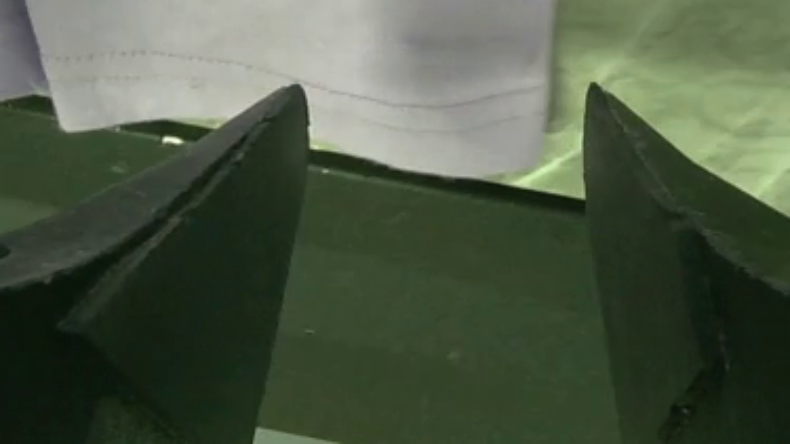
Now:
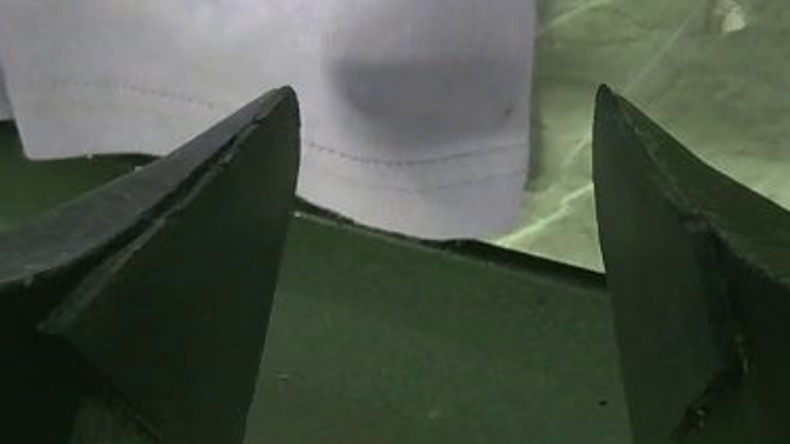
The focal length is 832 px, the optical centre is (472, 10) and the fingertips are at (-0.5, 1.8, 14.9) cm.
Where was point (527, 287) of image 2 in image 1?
[543, 224]
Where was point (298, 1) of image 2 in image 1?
out of view
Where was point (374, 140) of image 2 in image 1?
[411, 87]
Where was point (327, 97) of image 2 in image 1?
[367, 49]
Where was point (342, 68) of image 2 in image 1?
[382, 21]
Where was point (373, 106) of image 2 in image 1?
[411, 55]
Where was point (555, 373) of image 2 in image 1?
[568, 305]
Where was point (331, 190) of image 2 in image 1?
[369, 138]
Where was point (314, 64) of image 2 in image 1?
[356, 18]
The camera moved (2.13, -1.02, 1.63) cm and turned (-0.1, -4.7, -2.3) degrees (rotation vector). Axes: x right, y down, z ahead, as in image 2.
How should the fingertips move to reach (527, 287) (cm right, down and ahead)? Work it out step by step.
Same point in image 1: (543, 224)
Lens distortion: small
Without the rotation = (543, 224) rotated by (0.1, 4.7, 2.3) degrees = (604, 229)
Parallax in x = 604 - 527 = 77 px
Pixels from centre = 604 - 472 = 132 px
Depth = (focal length · move right - pixels from centre · move ahead) / parallax = (832 · 2.13 - 132 · 1.63) / 77 = (1772.16 - 215.16) / 77 = 1557 / 77 = 20.2 cm
Right of the camera = (x - centre x) · depth / focal length = (527 - 472) · 20.2 / 832 = 1.3 cm
Down from the camera = (y - centre y) · depth / focal length = (287 - 10) · 20.2 / 832 = 6.7 cm
From the fingertips = (right, down, depth) - fingertips = (1.3, 6.7, 20.2) - (-0.5, 1.8, 14.9) = (1.8, 4.9, 5.3) cm
If I closed now, would that point be between the fingertips? no
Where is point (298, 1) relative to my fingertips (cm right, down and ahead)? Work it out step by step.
Same point in image 1: out of view, so can't triangulate
Depth by eye ≈ 17.2 cm
Right of the camera = (x - centre x) · depth / focal length = (298 - 472) · 17.2 / 832 = -3.6 cm
Down from the camera = (y - centre y) · depth / focal length = (1 - 10) · 17.2 / 832 = -0.2 cm
From the fingertips = (right, down, depth) - fingertips = (-3.6, -0.2, 17.2) - (-0.5, 1.8, 14.9) = (-3.1, -2.0, 2.3) cm
If I closed now, would that point be between the fingertips? no
